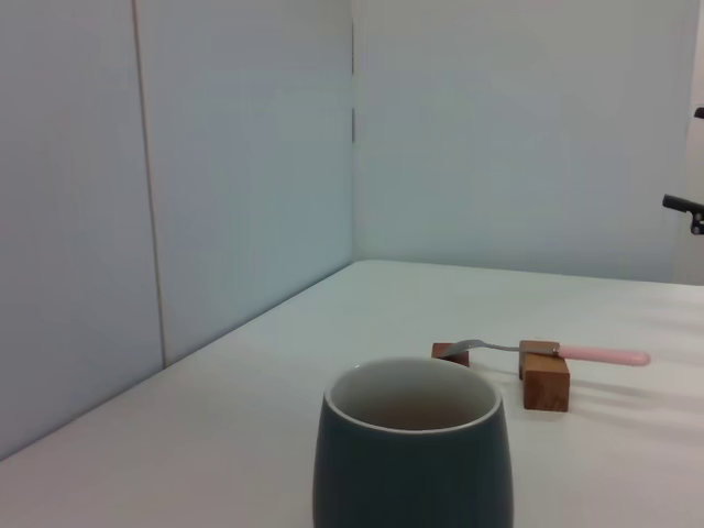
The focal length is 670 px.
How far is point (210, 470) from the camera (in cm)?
40.6
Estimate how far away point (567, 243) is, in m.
0.806
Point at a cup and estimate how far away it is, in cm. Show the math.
Position in the image: (413, 463)
Opposite edges: (317, 442), (508, 442)
Apparent size = 508 - 317 = 191 px
Real size: about 8.0 cm
Distance from the camera = focal length * real size / apparent size = 670 * 8.0 / 191 = 28.1 cm
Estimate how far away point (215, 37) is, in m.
0.569
